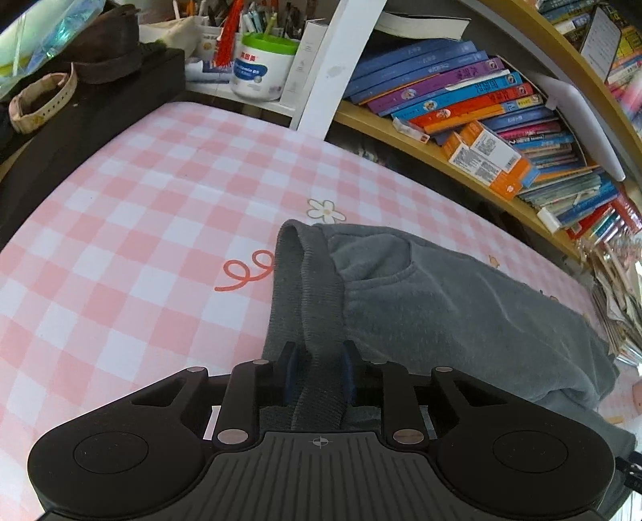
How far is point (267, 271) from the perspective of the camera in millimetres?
215

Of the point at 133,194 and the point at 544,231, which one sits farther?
the point at 544,231

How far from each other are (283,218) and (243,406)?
7.95 inches

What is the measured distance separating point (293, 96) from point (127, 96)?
0.248 m

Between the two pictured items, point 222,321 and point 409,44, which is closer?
point 222,321

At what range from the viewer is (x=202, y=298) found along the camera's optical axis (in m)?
0.183

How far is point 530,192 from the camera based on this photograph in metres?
0.463

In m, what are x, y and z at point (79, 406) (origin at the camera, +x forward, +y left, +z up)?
(0.112, 0.132, -0.070)

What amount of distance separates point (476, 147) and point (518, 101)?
5.40 inches

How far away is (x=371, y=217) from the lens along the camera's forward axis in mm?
305

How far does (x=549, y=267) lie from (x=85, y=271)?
2.158 feet

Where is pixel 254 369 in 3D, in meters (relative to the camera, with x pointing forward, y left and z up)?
(0.094, 0.022, -0.030)

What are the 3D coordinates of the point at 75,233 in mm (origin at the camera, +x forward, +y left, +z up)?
(168, 185, 33)

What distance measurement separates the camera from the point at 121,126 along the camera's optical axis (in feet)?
0.810

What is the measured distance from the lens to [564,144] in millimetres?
380

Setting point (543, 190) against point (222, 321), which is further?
point (543, 190)

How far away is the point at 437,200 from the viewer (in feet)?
1.298

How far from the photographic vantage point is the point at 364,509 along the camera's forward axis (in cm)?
4.0

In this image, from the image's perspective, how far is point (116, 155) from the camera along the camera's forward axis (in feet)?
0.752

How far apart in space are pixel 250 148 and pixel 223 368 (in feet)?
0.801

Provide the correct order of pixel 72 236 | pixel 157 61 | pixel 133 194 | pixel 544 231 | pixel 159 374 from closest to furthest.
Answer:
pixel 159 374, pixel 72 236, pixel 133 194, pixel 157 61, pixel 544 231

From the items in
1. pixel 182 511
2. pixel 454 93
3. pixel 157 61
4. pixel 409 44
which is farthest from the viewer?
pixel 454 93

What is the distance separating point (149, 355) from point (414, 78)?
1.538 ft
